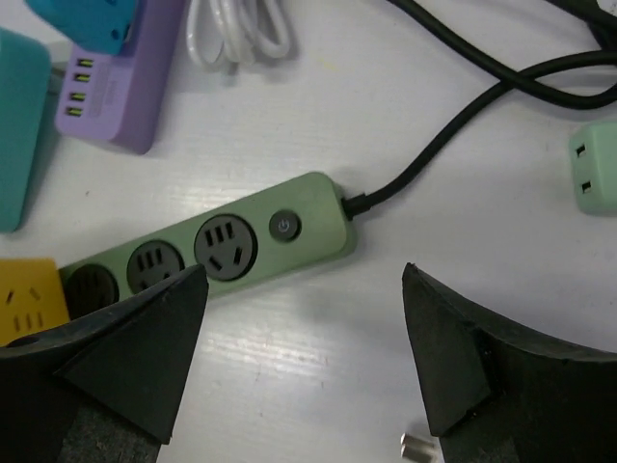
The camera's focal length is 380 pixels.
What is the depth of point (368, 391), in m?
0.209
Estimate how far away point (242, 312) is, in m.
0.229
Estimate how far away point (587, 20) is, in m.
0.179
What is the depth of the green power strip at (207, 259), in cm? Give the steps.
Physical size ≈ 4.4 cm
Endpoints: (194, 217), (219, 294)
Apparent size = sqrt((219 - 194)^2 + (294 - 217)^2) = 81 px
Distance from the camera = focal length * physical size / apparent size = 380 * 4.4 / 81 = 20.6 cm
